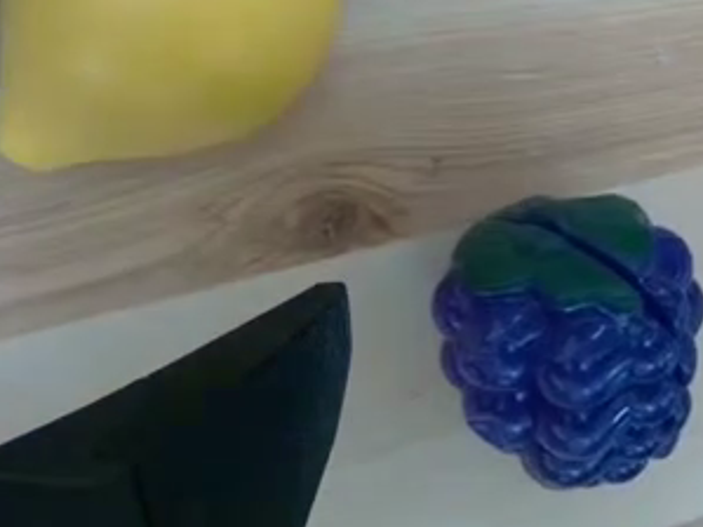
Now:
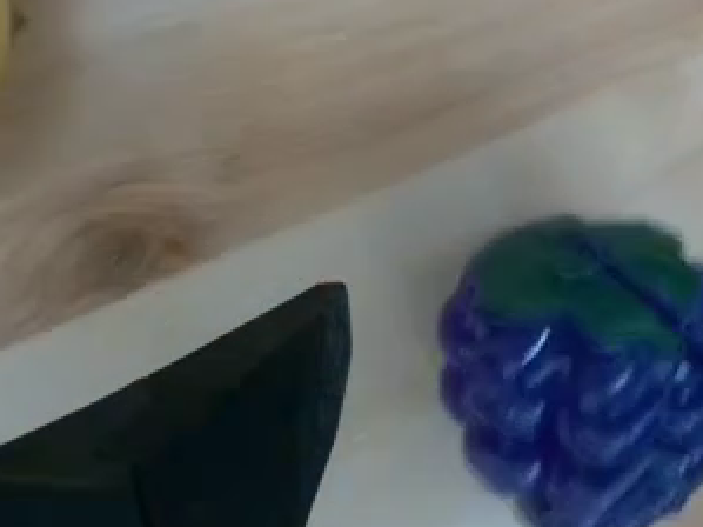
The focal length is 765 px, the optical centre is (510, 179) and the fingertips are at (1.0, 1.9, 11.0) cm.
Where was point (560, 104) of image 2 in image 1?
[698, 160]
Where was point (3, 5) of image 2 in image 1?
[335, 16]
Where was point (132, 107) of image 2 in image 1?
[371, 104]
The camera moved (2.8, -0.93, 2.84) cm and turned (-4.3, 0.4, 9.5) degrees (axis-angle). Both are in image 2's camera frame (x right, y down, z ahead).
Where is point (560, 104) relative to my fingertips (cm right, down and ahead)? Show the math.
Match in image 1: (698, 160)
Lens distortion: small
With the camera's turn undone = (698, 160) rotated by (4.3, -0.4, -9.5) degrees = (683, 72)
Parallax in x = 683 − 560 = 123 px
Pixels from centre = 683 − 510 = 173 px
Depth = (focal length × move right − pixels from centre × move ahead) / parallax = (765 × 2.8 − 173 × 2.84) / 123 = (2142 − 491.32) / 123 = 1650.68 / 123 = 13.4 cm
Right of the camera = (x − centre x) × depth / focal length = (560 − 510) × 13.4 / 765 = 0.9 cm
Down from the camera = (y − centre y) × depth / focal length = (104 − 179) × 13.4 / 765 = -1.3 cm
Offset = (right, down, depth) − fingertips = (0.9, -1.3, 13.4) − (1.0, 1.9, 11.0) = (-0.1, -3.2, 2.4) cm
Between the fingers? no
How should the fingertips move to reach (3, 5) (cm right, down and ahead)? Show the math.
Match in image 1: (335, 16)
Lens distortion: small
With the camera's turn undone = (335, 16) rotated by (4.3, -0.4, -9.5) degrees = (296, -13)
Parallax in x = 296 − 3 = 293 px
Pixels from centre = 296 − 510 = -214 px
Depth = (focal length × move right − pixels from centre × move ahead) / parallax = (765 × 2.8 − (-214) × 2.84) / 293 = (2142 − (-607.76)) / 293 = 2749.76 / 293 = 9.4 cm
Right of the camera = (x − centre x) × depth / focal length = (3 − 510) × 9.4 / 765 = -6.2 cm
Down from the camera = (y − centre y) × depth / focal length = (5 − 179) × 9.4 / 765 = -2.1 cm
Offset = (right, down, depth) − fingertips = (-6.2, -2.1, 9.4) − (1.0, 1.9, 11.0) = (-7.2, -4.0, -1.6) cm
Between the fingers? no
